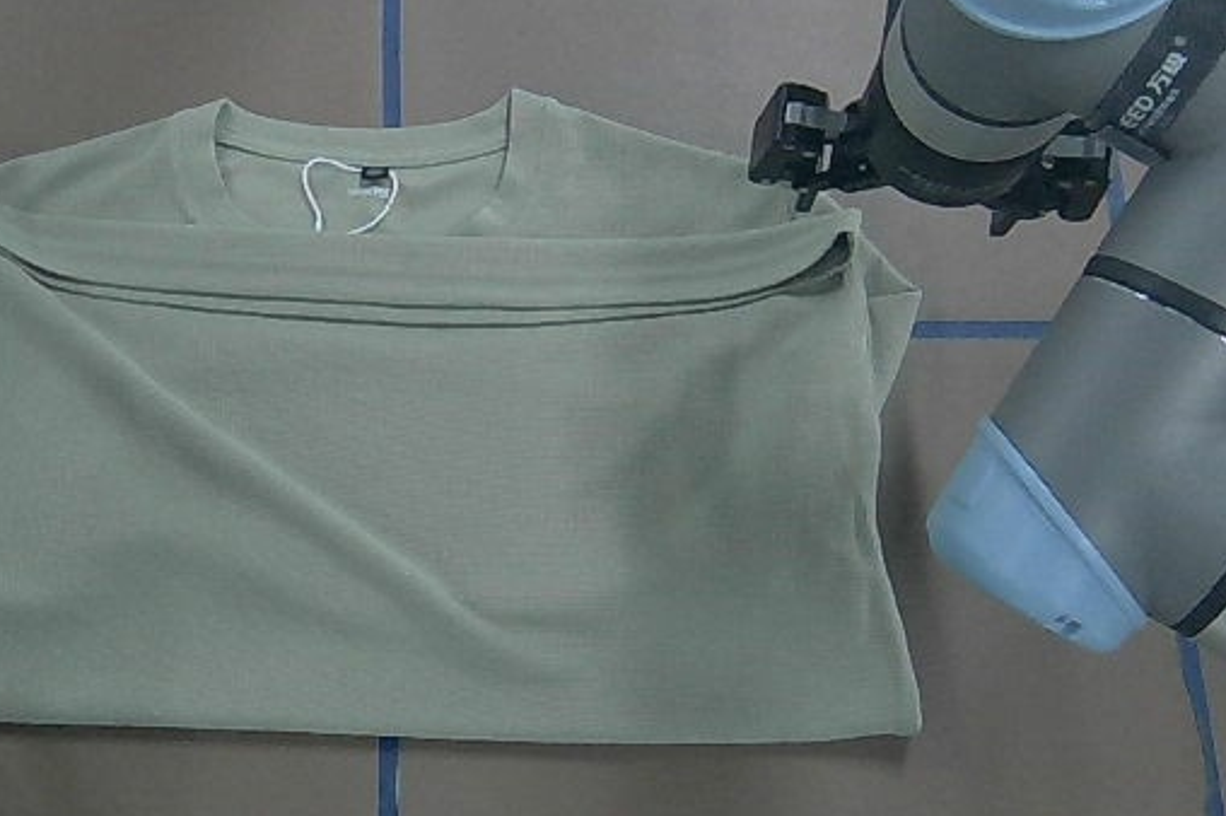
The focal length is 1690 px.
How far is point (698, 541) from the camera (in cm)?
82.6
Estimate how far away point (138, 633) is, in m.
0.830
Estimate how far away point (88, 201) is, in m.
0.919
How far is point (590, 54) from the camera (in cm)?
97.1
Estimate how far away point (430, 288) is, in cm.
89.6
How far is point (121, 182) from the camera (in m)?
0.922
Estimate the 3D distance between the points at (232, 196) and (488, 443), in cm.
20.5
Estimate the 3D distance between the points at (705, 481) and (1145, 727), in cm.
24.4
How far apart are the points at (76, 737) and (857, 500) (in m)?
0.400
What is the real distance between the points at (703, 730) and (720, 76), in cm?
38.5
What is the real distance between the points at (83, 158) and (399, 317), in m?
0.201
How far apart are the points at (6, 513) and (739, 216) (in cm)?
42.2
